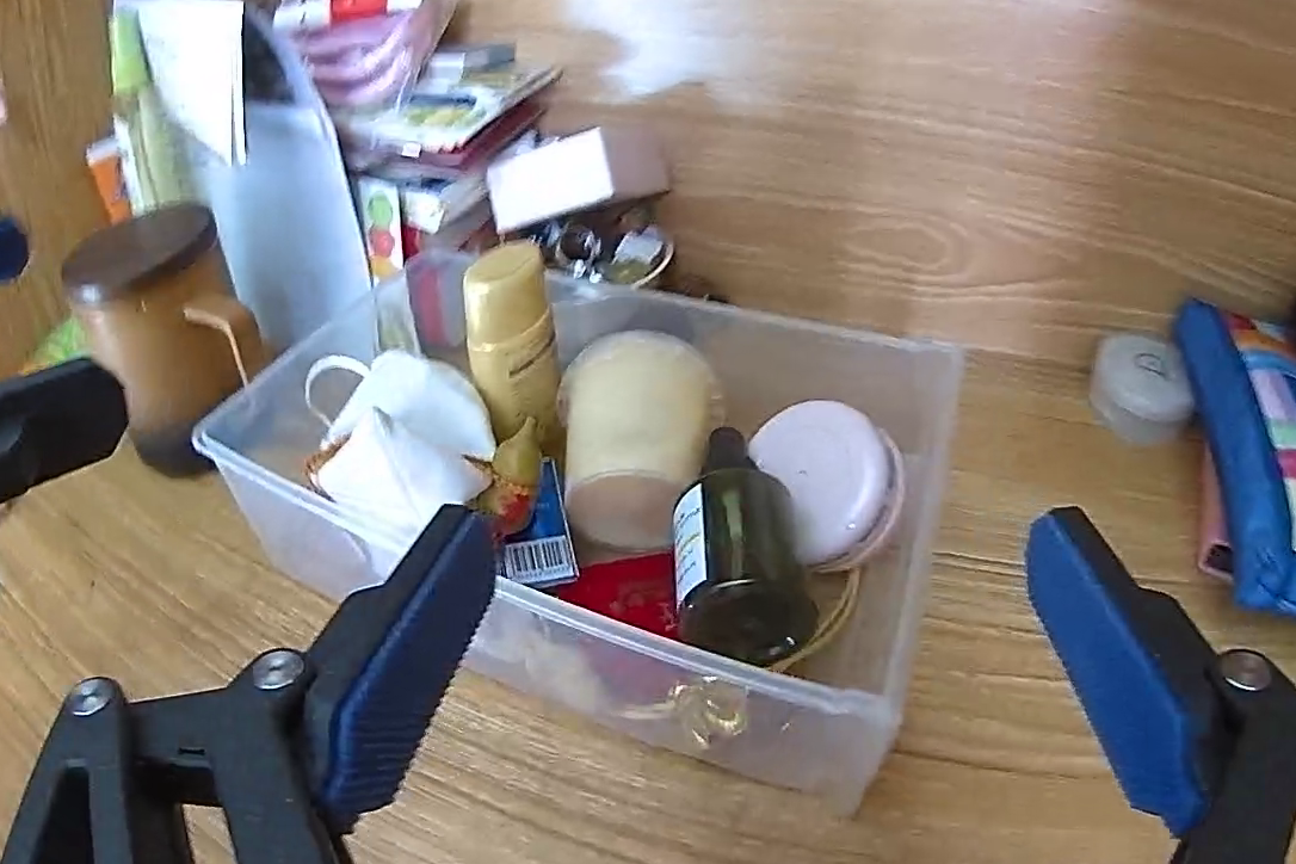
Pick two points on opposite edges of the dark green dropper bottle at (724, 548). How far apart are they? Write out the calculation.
Real size ≈ 3.7 cm
Opposite edges: (673, 554), (795, 541)
Apparent size = √((795 - 673)² + (554 - 541)²) = 123 px
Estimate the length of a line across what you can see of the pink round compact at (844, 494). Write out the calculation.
Real size ≈ 6.2 cm
Opposite edges: (801, 402), (872, 553)
Apparent size = √((872 - 801)² + (553 - 402)²) = 167 px
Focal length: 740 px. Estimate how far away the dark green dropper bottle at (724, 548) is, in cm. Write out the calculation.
Distance from the camera = focal length × real size / apparent size = 740 × 3.7 / 123 = 22.3 cm
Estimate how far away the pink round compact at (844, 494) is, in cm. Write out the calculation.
Distance from the camera = focal length × real size / apparent size = 740 × 6.2 / 167 = 27.5 cm
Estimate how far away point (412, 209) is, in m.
0.34
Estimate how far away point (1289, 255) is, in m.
0.34
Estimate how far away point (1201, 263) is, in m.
0.36
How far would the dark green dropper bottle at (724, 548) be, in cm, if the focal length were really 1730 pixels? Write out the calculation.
Distance from the camera = focal length × real size / apparent size = 1730 × 3.7 / 123 = 52.0 cm
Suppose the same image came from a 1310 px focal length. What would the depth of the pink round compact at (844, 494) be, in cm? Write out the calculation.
Distance from the camera = focal length × real size / apparent size = 1310 × 6.2 / 167 = 48.6 cm
